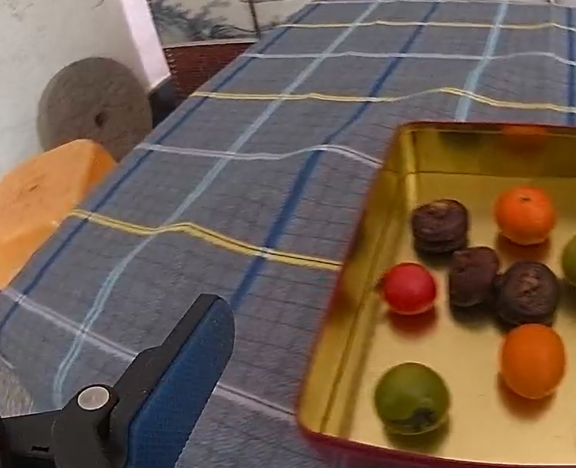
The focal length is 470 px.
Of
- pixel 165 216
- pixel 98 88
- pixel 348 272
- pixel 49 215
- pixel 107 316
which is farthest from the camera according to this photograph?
pixel 98 88

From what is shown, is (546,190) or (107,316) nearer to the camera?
(546,190)

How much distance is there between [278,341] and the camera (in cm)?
28.4

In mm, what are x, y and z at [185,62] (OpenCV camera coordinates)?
(-436, -658, 1765)

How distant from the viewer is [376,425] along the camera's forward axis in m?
0.231

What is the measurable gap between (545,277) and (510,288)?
0.021 m

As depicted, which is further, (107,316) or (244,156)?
(244,156)

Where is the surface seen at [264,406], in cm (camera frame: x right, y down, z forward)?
(-1.7, 9.7, 25.3)

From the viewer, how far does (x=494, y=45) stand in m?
0.493

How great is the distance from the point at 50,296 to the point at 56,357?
65mm

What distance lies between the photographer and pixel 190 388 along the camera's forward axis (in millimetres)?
96

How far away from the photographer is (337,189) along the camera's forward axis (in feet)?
1.206

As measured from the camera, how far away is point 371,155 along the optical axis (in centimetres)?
38.3

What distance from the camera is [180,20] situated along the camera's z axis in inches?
63.87

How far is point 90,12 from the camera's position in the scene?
152.9cm

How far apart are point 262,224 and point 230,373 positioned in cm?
12.8

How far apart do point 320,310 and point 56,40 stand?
1.620m
